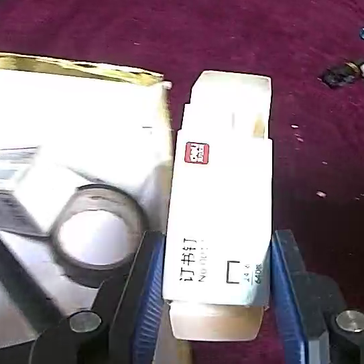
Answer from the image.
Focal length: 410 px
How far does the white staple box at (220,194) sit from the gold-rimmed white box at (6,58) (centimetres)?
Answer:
20.8 centimetres.
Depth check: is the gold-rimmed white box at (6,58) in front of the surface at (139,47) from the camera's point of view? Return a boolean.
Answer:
True
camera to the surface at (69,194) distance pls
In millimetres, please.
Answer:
221 millimetres.
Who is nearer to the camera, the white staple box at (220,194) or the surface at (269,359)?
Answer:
The white staple box at (220,194).
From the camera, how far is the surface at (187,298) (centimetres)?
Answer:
11.4 centimetres.
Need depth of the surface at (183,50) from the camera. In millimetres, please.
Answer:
379 millimetres.
